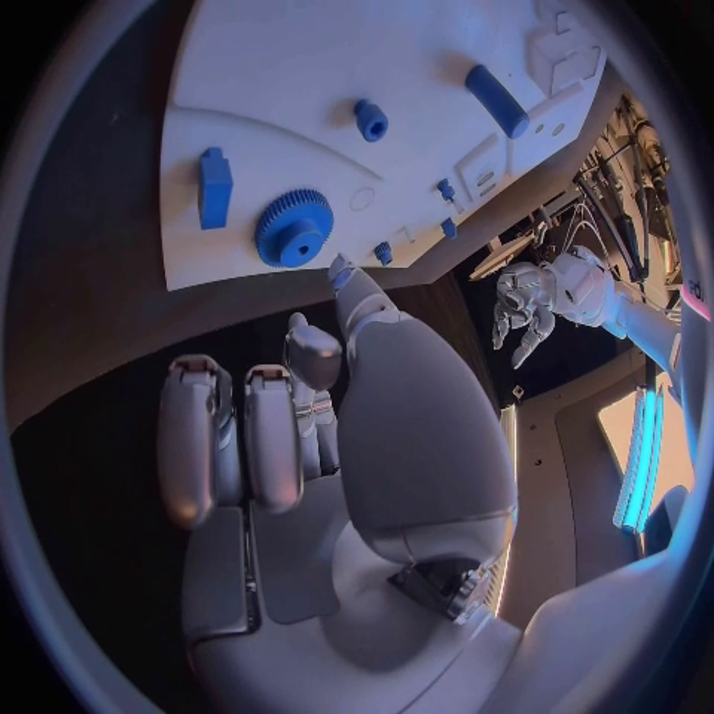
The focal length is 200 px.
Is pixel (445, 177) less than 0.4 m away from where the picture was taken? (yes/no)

Yes

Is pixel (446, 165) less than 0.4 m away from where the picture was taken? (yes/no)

Yes

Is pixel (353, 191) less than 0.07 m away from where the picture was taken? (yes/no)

No

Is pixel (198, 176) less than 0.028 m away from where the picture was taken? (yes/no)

No

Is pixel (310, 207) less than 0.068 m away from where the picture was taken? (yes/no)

No

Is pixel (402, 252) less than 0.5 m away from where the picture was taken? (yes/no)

Yes

